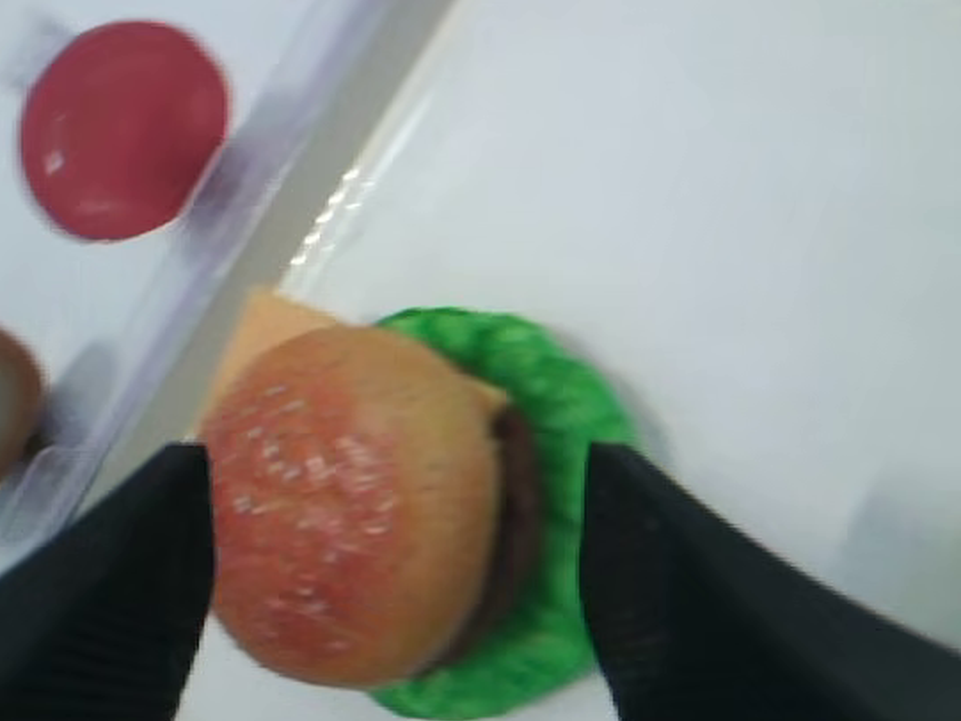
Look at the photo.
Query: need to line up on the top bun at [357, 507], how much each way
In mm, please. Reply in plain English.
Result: You'd go 8 mm left and 43 mm down.
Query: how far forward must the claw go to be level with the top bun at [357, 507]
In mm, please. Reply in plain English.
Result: Around 62 mm to go.
